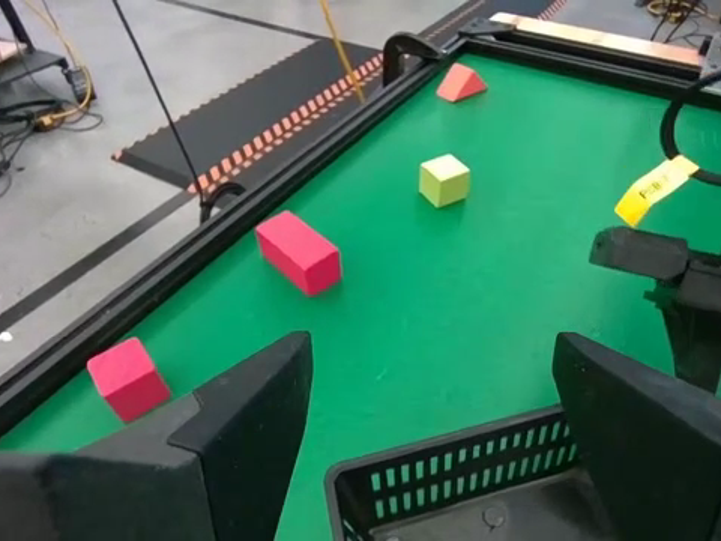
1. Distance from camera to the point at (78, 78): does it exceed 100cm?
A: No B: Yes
B
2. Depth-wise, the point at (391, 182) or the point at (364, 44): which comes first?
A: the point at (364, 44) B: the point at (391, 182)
B
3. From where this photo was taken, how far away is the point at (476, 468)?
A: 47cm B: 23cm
B
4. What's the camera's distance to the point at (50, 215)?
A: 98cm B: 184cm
B
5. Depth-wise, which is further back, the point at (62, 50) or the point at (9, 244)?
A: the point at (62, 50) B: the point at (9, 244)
A
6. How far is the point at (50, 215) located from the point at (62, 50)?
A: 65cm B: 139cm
B
